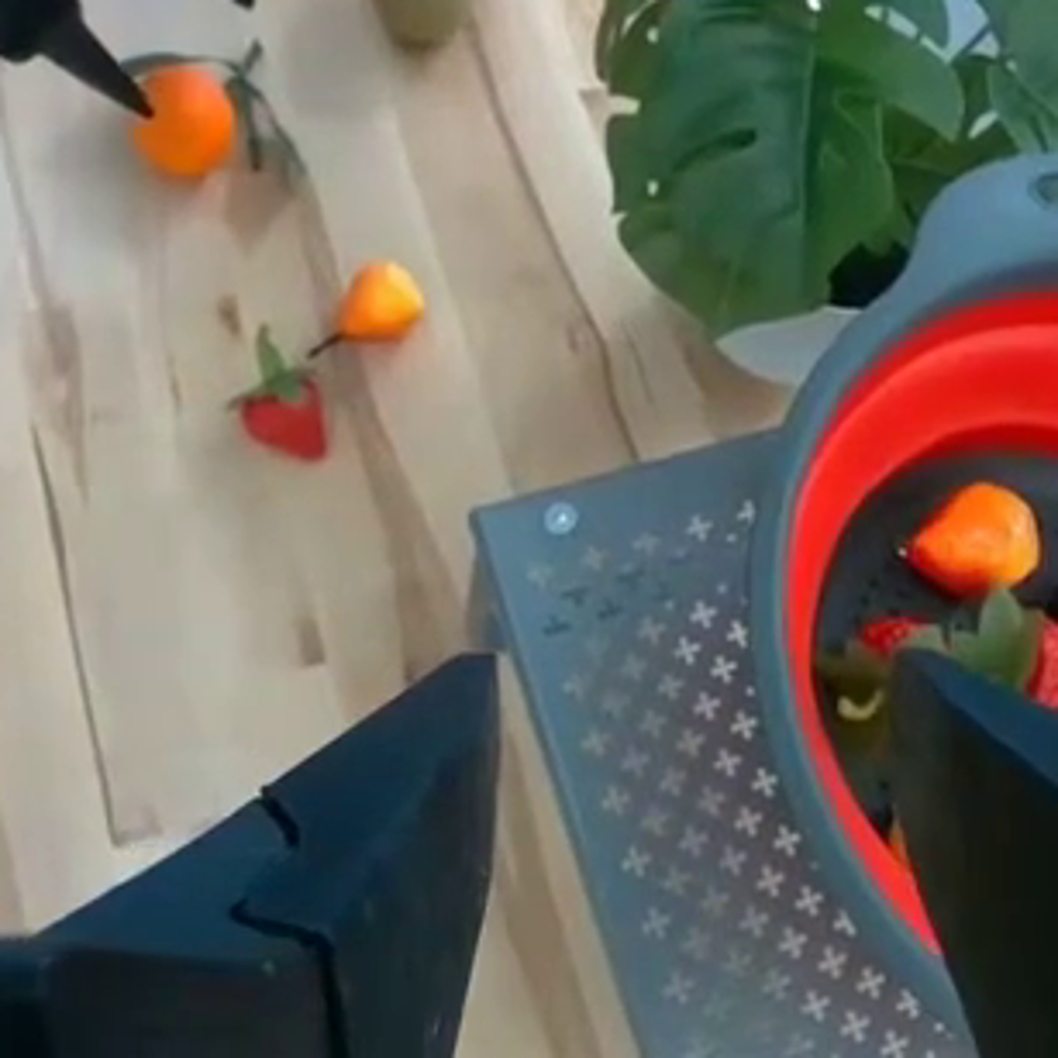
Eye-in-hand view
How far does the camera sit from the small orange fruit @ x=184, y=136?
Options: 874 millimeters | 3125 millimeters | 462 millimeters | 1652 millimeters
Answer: 462 millimeters
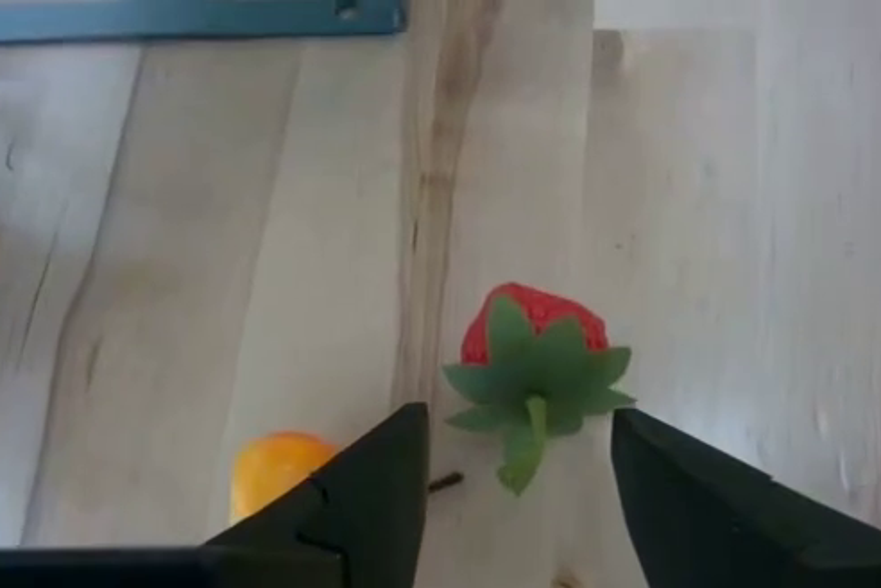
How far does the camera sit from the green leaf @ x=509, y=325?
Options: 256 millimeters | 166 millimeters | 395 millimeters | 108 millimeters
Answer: 108 millimeters
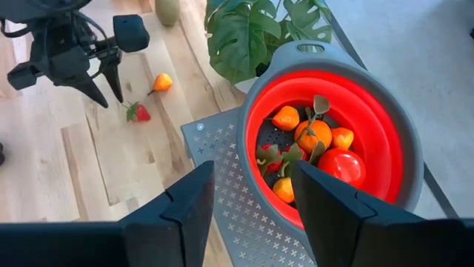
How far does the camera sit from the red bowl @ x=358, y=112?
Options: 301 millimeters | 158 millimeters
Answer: 301 millimeters
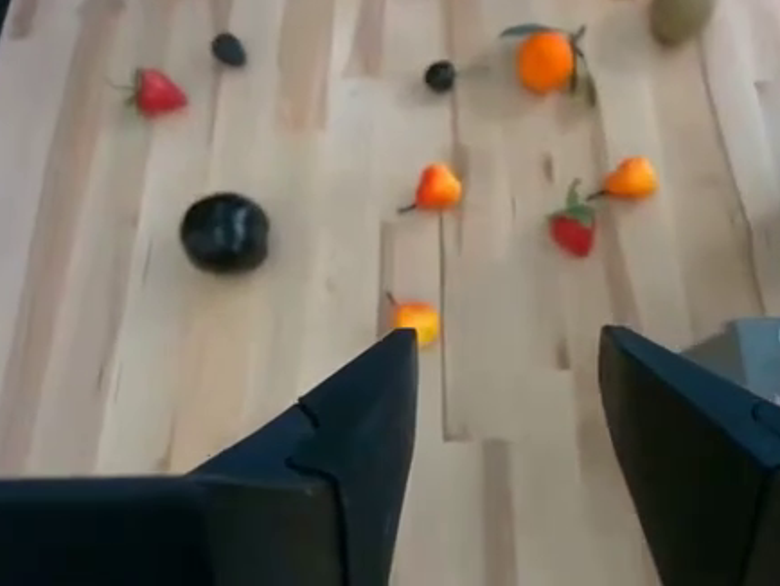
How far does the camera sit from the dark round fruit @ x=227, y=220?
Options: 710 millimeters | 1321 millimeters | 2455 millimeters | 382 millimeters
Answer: 382 millimeters
